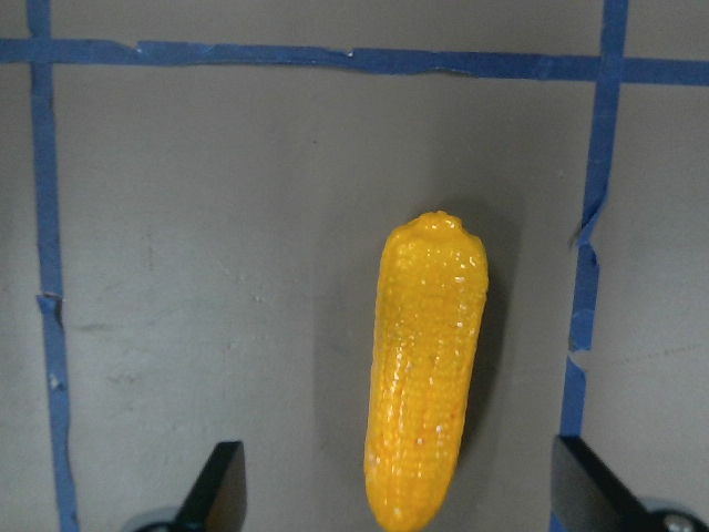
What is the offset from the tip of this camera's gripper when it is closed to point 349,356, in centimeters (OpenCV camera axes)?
(-1.6, -1.8, 7.1)

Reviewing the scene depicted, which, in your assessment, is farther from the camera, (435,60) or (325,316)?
(325,316)

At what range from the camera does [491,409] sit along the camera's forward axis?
0.765 ft

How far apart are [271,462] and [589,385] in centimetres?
15.0

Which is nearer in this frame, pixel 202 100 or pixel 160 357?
pixel 202 100

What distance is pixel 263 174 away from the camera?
0.714 ft

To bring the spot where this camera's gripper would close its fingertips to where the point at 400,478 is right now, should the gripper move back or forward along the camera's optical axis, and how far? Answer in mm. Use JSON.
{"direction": "forward", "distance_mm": 42}

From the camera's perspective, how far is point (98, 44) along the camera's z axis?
0.21 meters

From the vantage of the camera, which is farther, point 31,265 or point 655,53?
point 31,265

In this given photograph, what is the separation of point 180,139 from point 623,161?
0.19 m

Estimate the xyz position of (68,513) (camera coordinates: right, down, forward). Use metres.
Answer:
(-0.143, 0.123, 0.249)

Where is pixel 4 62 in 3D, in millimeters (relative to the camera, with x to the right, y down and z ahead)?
(-149, -84, 212)

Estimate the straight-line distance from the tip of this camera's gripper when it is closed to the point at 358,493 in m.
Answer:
0.10

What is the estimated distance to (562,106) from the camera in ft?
0.69

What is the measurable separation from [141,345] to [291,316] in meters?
0.07

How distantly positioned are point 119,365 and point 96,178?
0.08 metres

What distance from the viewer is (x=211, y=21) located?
0.21 m

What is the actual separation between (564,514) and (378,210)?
131 millimetres

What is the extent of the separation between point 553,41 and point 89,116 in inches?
7.64

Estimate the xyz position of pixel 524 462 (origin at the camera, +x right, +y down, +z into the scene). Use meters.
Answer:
(0.076, 0.093, 0.237)

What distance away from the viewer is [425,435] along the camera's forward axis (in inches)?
7.70

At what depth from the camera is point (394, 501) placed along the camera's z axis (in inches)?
8.05

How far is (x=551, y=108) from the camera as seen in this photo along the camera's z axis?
0.21m

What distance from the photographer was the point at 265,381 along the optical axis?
9.20 inches

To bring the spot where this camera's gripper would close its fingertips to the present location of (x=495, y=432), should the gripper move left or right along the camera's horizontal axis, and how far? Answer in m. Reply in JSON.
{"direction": "right", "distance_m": 0.051}
